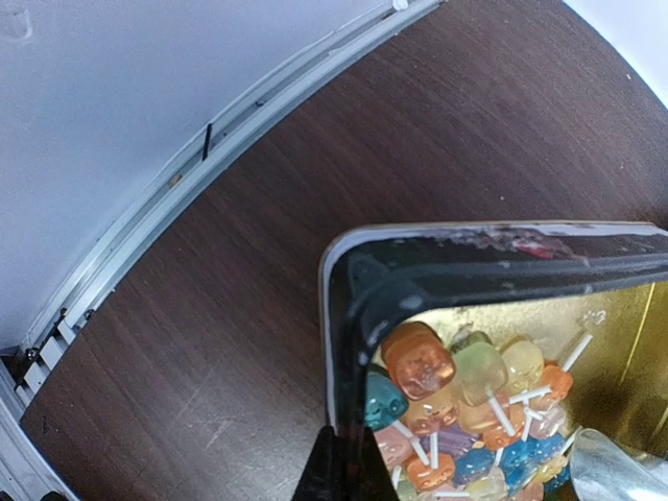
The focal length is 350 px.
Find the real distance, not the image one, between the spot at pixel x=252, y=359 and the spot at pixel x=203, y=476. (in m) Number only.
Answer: 0.09
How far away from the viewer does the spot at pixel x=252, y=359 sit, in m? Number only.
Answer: 0.20
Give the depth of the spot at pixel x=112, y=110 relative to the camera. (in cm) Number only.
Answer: 16
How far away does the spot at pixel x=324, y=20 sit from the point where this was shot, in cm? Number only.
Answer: 25
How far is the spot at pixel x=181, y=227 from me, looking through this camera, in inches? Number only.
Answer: 8
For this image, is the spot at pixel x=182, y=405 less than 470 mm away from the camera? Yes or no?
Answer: yes
